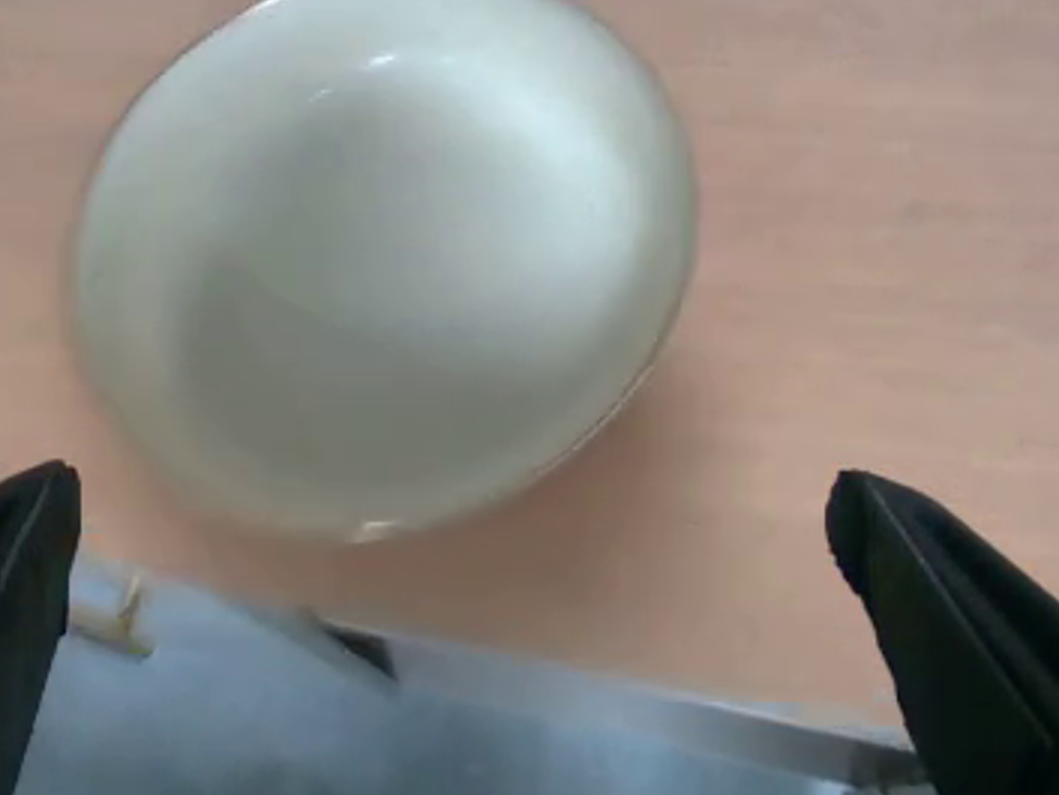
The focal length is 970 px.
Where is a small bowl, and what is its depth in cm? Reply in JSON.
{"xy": [379, 253], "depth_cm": 24.9}
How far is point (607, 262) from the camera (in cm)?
23.5
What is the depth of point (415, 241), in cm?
24.8
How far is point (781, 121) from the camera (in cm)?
24.3
